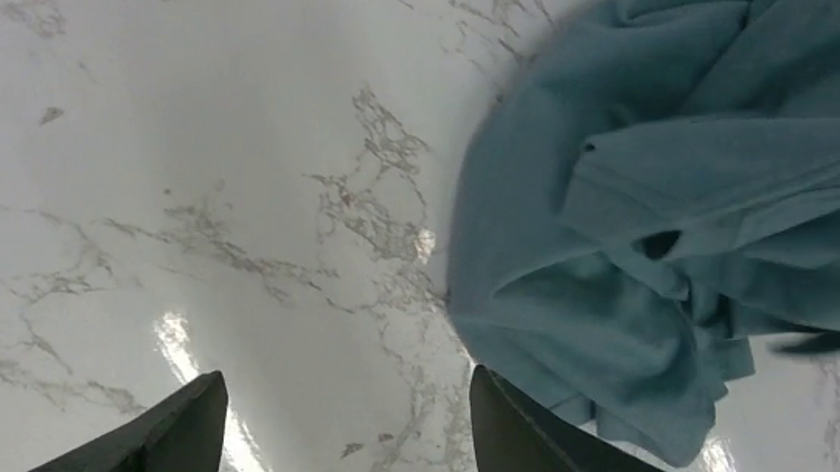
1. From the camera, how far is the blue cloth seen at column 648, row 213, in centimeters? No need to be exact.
27 cm
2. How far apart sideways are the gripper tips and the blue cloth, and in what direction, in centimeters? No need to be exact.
right 13 cm
